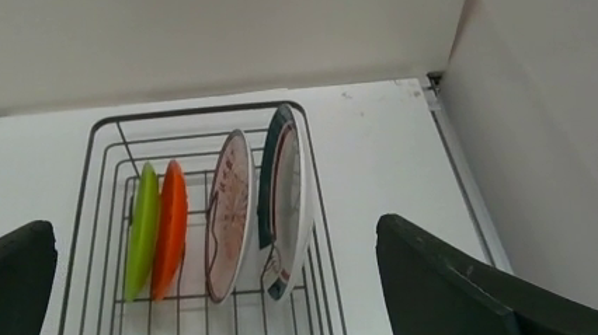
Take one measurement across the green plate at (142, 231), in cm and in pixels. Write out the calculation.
Real size ≈ 13.4 cm
Edge pixels: (135, 297), (151, 165)
Size in pixels = √((151 - 135)² + (297 - 165)²) = 133 px
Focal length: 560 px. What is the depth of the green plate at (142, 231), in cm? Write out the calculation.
Distance = focal length · real size / size in pixels = 560 · 13.4 / 133 = 56.4 cm
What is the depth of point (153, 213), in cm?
54.8
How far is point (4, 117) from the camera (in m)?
0.83
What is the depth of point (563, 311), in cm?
8.0
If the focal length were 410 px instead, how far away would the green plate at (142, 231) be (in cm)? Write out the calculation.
Distance = focal length · real size / size in pixels = 410 · 13.4 / 133 = 41.3 cm
